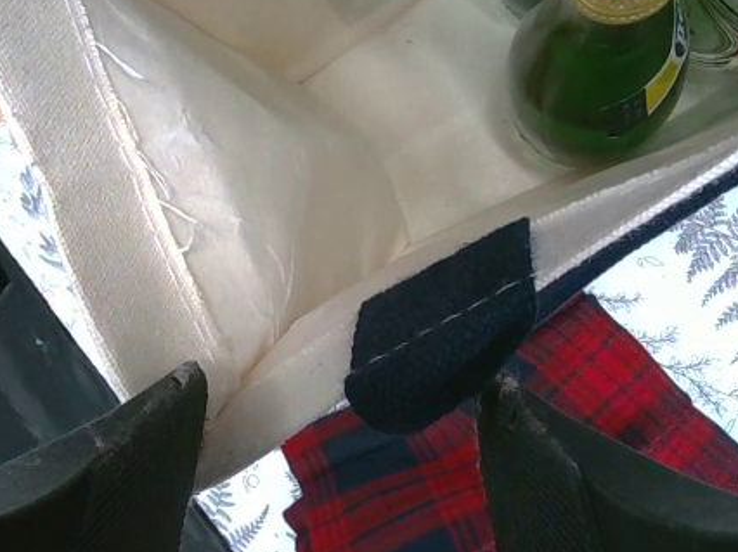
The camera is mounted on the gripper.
Prompt: Please tell me the depth of pixel [44, 495] as seen from the camera.
Response: 7.4 cm.

Prompt: Which sits further from the lens, pixel [402, 449] or pixel [362, 255]?
Response: Pixel [402, 449].

Prompt: In this picture, how far from the camera is pixel [416, 108]?
Response: 36.0 cm.

Prompt: What's the depth of pixel [45, 430] in this frame?
Response: 42.6 cm.

Prompt: How far into the scene is pixel [659, 265], counting from the camera?
Response: 33.4 cm.

